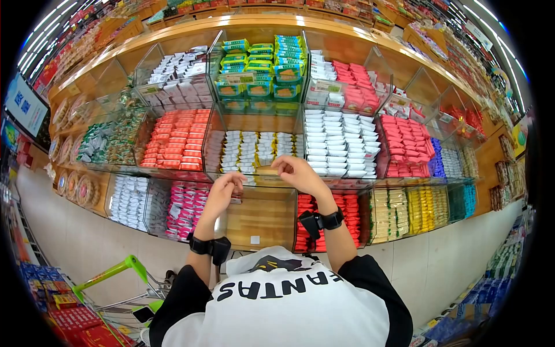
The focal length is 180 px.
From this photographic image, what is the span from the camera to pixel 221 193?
35.8 centimetres

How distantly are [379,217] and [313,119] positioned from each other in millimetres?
474

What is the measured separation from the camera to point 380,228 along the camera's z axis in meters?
0.58

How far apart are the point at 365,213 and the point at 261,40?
80.0cm

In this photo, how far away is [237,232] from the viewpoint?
79.2cm

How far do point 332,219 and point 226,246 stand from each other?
0.23 m

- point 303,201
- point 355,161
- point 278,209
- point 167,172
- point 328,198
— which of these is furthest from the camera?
point 278,209

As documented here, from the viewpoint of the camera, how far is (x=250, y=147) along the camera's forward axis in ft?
2.29

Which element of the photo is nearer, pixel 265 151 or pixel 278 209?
pixel 265 151

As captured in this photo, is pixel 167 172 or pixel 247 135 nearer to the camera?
pixel 167 172

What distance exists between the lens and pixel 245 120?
0.74 meters

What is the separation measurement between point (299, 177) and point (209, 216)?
201 mm

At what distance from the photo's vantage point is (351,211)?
65.1 centimetres

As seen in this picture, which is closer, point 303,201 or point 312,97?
point 312,97

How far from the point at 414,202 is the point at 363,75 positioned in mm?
654

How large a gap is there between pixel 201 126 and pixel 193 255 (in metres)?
0.40

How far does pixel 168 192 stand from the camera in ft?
2.49

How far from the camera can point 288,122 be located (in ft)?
2.41

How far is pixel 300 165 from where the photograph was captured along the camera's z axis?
365 millimetres

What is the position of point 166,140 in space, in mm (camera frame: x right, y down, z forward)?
(-348, -82, 530)

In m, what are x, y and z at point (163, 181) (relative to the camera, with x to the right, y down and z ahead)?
(-0.485, 0.078, 0.713)

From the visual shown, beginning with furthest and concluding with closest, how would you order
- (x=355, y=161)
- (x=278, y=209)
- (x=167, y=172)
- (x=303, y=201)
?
(x=278, y=209)
(x=303, y=201)
(x=167, y=172)
(x=355, y=161)

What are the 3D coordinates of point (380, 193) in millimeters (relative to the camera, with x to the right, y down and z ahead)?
(476, 121, 638)
